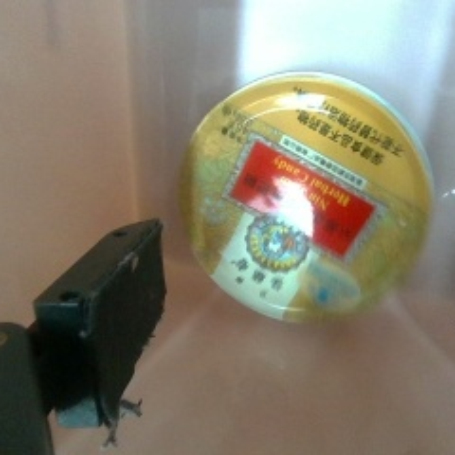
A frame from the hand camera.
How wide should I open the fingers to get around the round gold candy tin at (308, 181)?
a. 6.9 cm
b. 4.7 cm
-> a.
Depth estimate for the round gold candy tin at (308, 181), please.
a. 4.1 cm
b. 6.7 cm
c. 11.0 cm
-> c.
